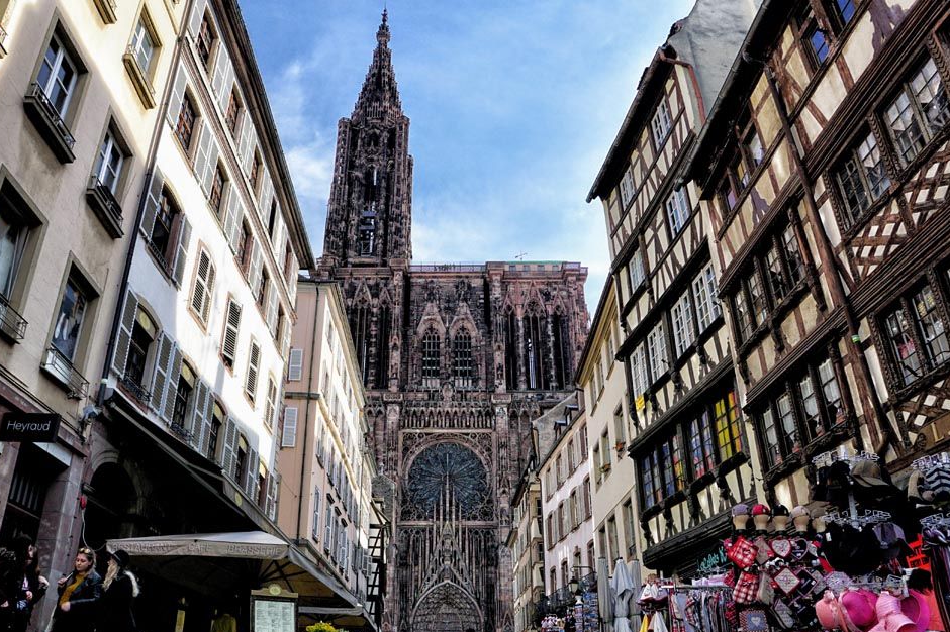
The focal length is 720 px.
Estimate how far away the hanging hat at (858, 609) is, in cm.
510.9
